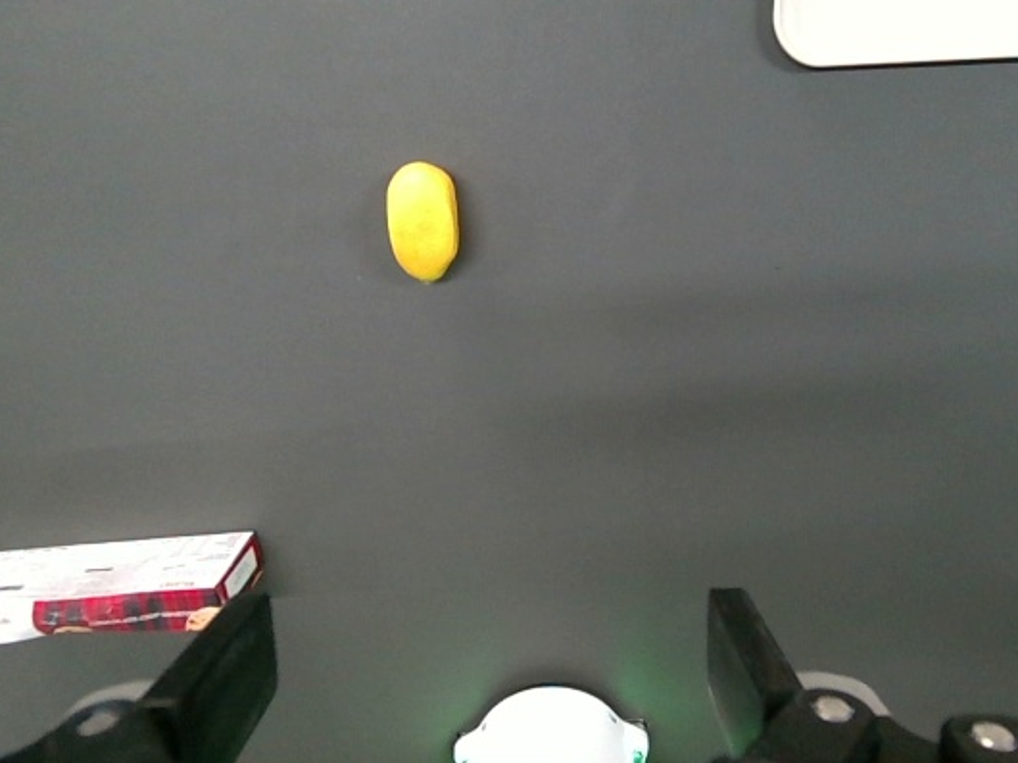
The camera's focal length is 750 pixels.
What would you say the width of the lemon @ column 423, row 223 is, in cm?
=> Somewhere near 5.2 cm.
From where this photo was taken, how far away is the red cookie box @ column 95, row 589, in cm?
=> About 60.7 cm from the camera.
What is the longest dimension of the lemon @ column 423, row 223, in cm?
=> Looks like 8.7 cm.
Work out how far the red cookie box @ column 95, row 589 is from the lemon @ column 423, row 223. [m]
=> Somewhere around 0.410 m.
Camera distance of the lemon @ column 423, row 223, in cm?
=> Around 52.5 cm.
